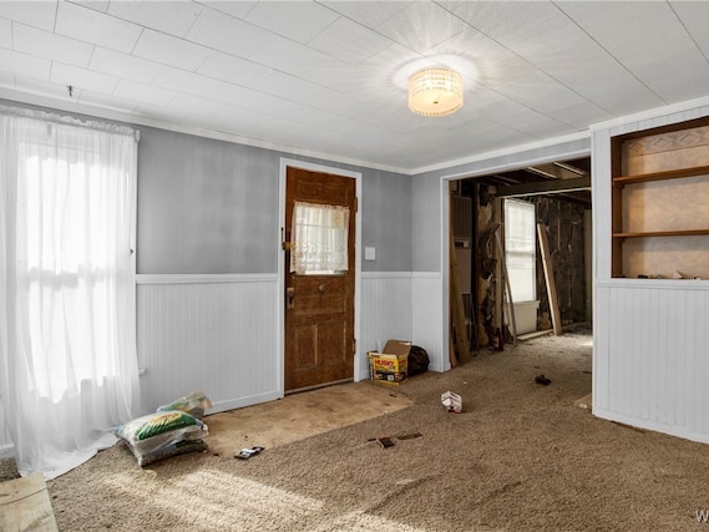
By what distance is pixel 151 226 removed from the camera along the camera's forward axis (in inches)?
132

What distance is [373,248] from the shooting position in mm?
4804

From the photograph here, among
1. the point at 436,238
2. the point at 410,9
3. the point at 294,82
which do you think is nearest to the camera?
the point at 410,9

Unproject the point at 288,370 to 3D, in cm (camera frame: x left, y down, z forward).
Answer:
(62, 99, 413)

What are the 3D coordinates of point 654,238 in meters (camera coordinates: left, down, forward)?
(-2.31, -0.21, 3.23)

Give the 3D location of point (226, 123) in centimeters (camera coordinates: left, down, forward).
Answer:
(101, -113, 347)

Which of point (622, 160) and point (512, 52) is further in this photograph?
point (622, 160)

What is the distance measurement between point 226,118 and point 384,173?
6.73ft

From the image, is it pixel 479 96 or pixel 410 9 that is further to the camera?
pixel 479 96

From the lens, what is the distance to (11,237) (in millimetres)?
2742

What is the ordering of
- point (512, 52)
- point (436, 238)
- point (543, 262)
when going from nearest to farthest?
point (512, 52)
point (436, 238)
point (543, 262)

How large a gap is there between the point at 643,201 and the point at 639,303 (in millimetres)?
816

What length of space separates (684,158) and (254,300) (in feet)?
11.8

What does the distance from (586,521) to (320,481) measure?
4.39 feet

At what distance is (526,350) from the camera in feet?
19.6

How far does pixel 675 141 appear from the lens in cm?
313

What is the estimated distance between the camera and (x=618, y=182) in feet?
10.8

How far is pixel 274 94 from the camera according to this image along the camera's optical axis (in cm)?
285

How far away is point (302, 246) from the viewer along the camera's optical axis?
13.8 feet

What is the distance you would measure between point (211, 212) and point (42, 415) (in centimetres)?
180

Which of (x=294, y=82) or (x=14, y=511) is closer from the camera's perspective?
(x=14, y=511)

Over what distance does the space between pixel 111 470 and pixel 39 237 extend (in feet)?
5.02

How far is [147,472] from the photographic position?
8.46 ft
